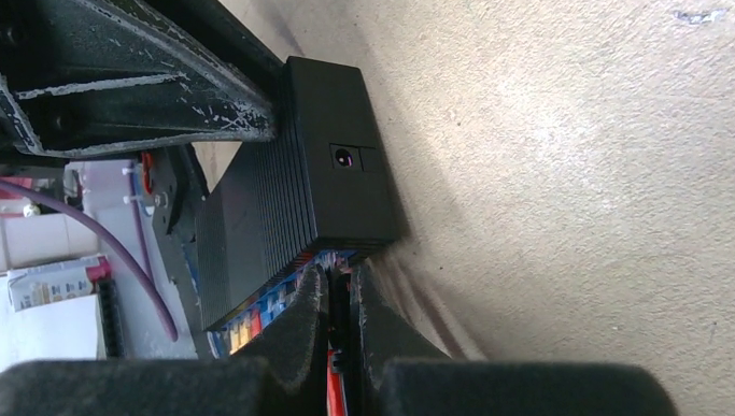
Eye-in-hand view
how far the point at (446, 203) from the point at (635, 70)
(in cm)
6.1 cm
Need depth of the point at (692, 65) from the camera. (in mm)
90 mm
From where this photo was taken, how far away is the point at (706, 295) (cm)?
9.1 cm
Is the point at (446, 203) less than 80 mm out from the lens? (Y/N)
N
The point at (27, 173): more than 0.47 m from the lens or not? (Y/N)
N
